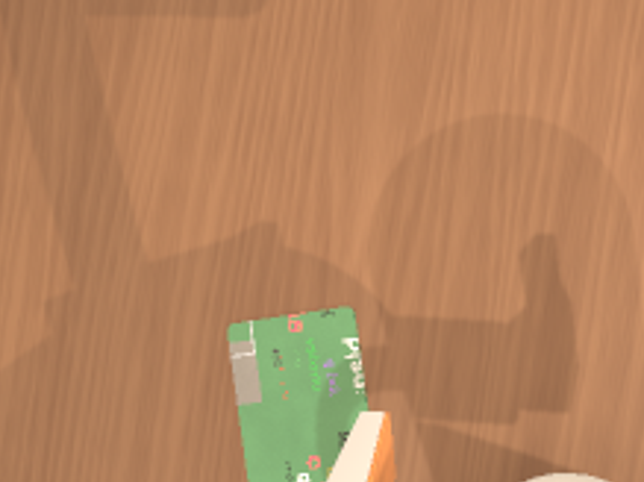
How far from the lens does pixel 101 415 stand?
0.367 m

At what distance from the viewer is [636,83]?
28.4 centimetres

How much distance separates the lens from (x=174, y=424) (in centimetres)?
35.3

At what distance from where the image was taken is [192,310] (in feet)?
1.156

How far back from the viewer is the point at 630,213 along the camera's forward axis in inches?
11.07

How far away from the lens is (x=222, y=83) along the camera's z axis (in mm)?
353

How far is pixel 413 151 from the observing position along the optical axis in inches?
12.50

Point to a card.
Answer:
[295, 407]

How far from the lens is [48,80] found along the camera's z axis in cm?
38.6
